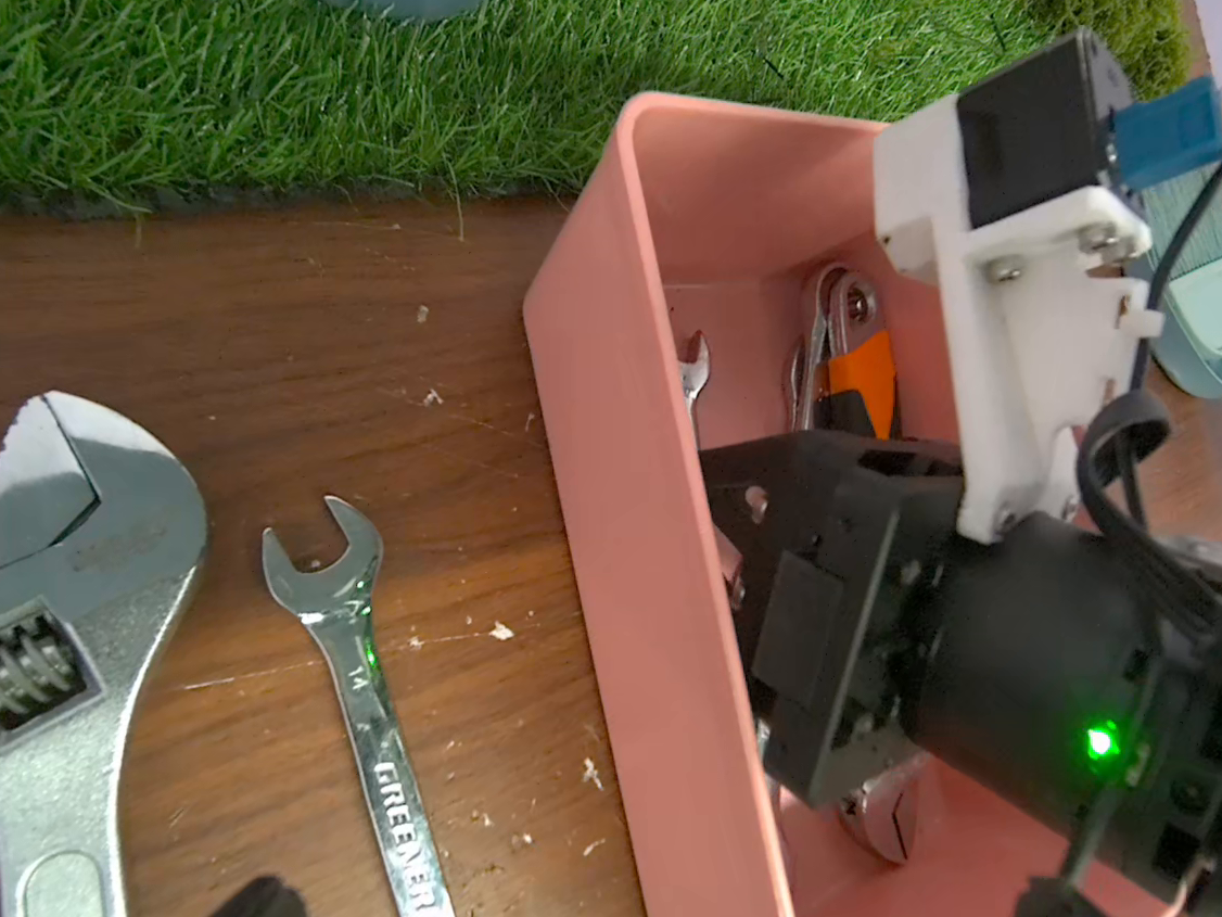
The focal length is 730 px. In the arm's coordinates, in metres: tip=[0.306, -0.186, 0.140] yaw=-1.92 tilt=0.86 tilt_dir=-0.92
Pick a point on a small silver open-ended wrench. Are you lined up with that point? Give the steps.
Small silver open-ended wrench: at (326, 598)
Where the gripper would land if it went straight down: (410, 755)
Offset right in the image ≈ -0.024 m
Offset up in the image ≈ 0.038 m
Image right, in the arm's axes = (cos(yaw), sin(yaw)) = (cos(-1.92), sin(-1.92)) = (-0.342, -0.940)
Image up, in the arm's axes = (-sin(yaw), cos(yaw)) = (0.940, -0.342)
Move = offset right * image right + offset up * image up = -0.024 * (-0.342, -0.940) + 0.038 * (0.940, -0.342) = (0.044, 0.010) m
Goal = tip + move = (0.306, -0.186) + (0.044, 0.010) = (0.350, -0.176) m
Length of the move = sqrt(0.044^2 + 0.010^2) = 0.045 m
Lined up (within 0.02 m)? 0.045 >= 0.02, so no
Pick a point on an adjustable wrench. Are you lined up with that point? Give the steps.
Adjustable wrench: at (22, 657)
Where the gripper would land if it went straight down: (410, 755)
Offset right in the image ≈ -0.084 m
Offset up in the image ≈ 0.026 m
Image right, in the arm's axes = (cos(yaw), sin(yaw)) = (cos(-1.92), sin(-1.92)) = (-0.342, -0.940)
Image up, in the arm's axes = (-sin(yaw), cos(yaw)) = (0.940, -0.342)
Move = offset right * image right + offset up * image up = -0.084 * (-0.342, -0.940) + 0.026 * (0.940, -0.342) = (0.053, 0.070) m
Goal = tip + move = (0.306, -0.186) + (0.053, 0.070) = (0.359, -0.116) m
Length of the move = sqrt(0.053^2 + 0.070^2) = 0.088 m
Lined up (within 0.02 m)? 0.088 >= 0.02, so no
